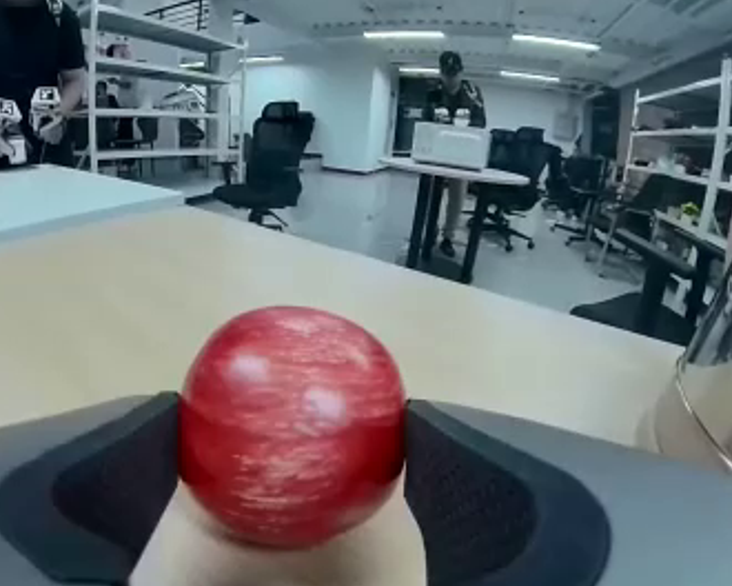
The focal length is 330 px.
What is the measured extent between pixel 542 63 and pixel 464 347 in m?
6.619

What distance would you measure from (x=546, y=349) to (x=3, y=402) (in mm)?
353

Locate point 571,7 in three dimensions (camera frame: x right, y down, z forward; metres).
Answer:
(2.780, -3.338, 3.094)

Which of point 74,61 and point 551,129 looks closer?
point 74,61

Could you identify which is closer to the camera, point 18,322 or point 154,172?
point 18,322

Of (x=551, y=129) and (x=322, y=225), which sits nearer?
(x=322, y=225)

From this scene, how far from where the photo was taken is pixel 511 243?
11.118 feet

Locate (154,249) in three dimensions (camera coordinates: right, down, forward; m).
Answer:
(-0.229, -0.042, 0.316)

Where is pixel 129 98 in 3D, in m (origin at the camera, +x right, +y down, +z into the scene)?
(-2.660, -2.199, 2.806)

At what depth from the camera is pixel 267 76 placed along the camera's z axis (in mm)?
4984

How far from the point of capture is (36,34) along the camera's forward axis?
1.797 ft

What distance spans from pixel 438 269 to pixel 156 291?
7.544 ft

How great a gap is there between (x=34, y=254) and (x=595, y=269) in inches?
144.56

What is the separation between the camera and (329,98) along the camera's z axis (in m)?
5.041

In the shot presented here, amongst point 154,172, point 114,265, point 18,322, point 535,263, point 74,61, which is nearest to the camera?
point 18,322

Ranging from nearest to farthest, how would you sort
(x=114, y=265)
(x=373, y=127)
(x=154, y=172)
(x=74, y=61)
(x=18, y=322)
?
(x=18, y=322) → (x=114, y=265) → (x=74, y=61) → (x=154, y=172) → (x=373, y=127)

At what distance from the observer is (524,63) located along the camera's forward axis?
480.0 cm

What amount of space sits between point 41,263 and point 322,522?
35.5 cm

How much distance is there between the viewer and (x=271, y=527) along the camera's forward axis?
0.087 meters

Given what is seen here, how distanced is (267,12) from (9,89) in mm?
4699

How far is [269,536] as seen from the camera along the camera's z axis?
3.44 inches

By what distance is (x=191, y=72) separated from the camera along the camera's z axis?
247.9 centimetres

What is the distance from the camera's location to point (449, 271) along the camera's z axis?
7.920 feet
